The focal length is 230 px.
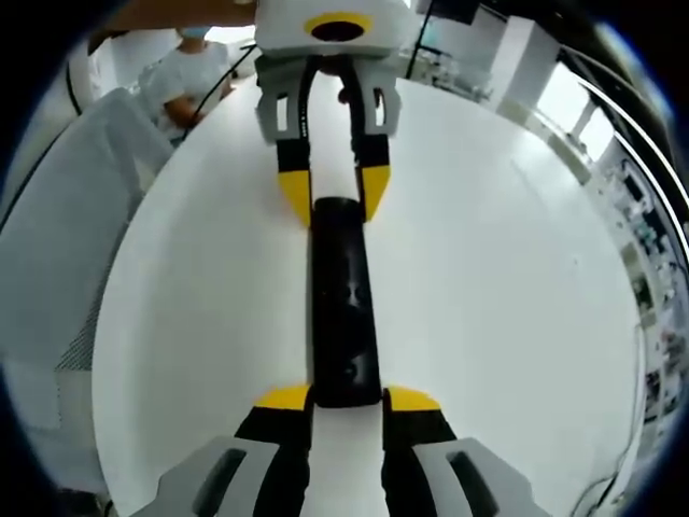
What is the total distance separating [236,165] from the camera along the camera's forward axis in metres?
0.209

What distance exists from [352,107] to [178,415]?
9.69 inches

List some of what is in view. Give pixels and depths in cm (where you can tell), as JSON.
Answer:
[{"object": "person", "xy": [178, 81]}, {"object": "chair", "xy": [54, 248]}, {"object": "remote control", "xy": [342, 307], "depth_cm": 12.9}, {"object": "table", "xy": [506, 302], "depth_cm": 17.5}]

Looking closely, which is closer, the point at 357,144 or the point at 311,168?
the point at 357,144

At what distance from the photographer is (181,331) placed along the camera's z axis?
0.129 m

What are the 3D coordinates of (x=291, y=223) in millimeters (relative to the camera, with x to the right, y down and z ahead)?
(-46, -41, 181)

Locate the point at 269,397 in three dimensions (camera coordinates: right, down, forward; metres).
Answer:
(-0.033, 0.054, 0.084)

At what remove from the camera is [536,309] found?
0.176 metres

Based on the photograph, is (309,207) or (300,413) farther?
(309,207)

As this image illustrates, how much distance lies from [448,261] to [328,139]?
0.660 feet

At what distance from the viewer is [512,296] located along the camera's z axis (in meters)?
0.179

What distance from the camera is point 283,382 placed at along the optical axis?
12.7 centimetres

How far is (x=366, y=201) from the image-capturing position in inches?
6.42

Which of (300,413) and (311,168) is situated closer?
(300,413)

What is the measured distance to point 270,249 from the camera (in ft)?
0.552

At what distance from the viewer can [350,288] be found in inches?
5.34

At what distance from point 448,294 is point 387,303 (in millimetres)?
54

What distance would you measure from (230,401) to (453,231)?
0.233m
